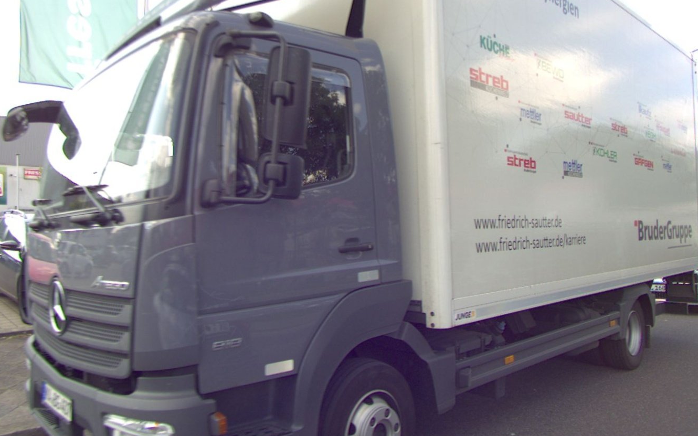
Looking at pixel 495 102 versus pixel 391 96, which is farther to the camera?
pixel 495 102

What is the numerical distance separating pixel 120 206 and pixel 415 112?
1.84 metres

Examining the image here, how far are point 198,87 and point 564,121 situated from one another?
3231 mm

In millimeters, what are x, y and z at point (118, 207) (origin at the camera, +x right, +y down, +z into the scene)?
(-1028, -47, 2217)

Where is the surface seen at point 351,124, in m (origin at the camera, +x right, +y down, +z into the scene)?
(0.01, -0.50, 2.97)

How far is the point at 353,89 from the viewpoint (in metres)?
2.93

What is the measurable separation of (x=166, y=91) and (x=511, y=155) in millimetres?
2350

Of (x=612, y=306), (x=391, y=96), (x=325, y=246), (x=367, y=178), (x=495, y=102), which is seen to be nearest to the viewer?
(x=325, y=246)

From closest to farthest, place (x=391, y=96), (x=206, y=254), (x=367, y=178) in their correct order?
1. (x=206, y=254)
2. (x=367, y=178)
3. (x=391, y=96)

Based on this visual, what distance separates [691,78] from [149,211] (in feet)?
24.5

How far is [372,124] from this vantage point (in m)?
2.97

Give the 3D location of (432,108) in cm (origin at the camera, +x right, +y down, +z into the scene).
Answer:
(49, -63, 322)

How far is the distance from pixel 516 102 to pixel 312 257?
6.85 ft

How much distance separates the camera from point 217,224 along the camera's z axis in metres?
2.21

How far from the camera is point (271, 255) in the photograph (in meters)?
2.39

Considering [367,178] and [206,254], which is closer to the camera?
[206,254]

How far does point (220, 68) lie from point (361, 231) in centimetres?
111

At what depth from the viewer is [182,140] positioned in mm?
2175

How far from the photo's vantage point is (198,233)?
2.16 m

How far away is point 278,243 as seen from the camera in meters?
2.43

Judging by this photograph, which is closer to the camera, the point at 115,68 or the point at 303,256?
the point at 303,256

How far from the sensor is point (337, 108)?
310cm

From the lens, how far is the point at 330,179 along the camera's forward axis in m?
2.70
